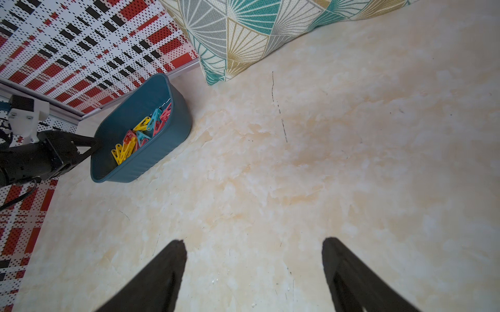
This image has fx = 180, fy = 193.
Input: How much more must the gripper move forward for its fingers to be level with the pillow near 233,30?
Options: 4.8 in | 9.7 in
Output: 9.7 in
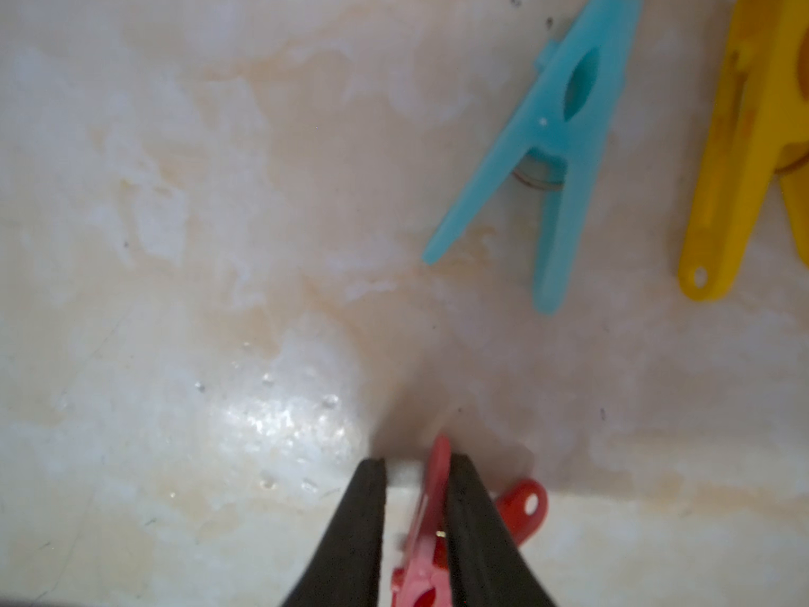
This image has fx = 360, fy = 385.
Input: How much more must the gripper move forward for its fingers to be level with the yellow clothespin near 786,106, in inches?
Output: 0.4 in
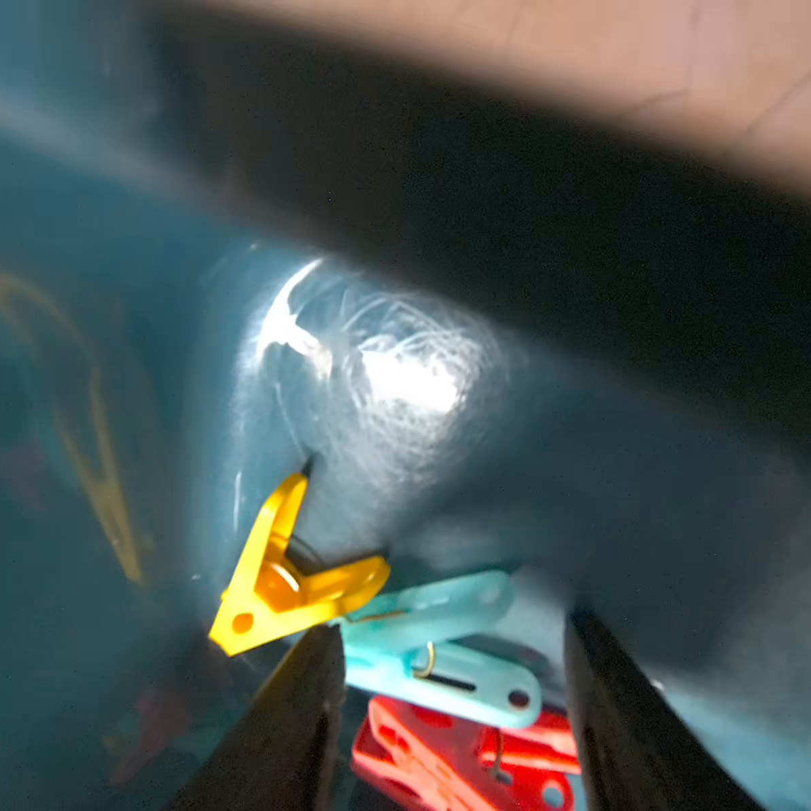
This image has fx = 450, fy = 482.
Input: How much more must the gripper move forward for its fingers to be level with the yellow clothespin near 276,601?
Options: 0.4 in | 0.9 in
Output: 0.4 in
